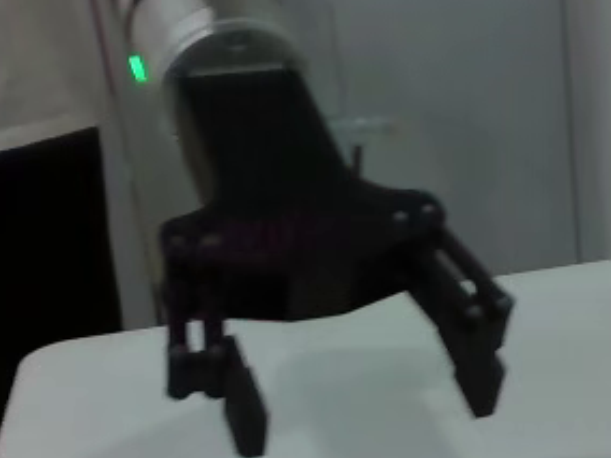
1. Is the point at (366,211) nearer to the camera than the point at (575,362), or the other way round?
the point at (366,211)
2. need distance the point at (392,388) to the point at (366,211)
31.5 cm
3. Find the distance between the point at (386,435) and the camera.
62.3 cm
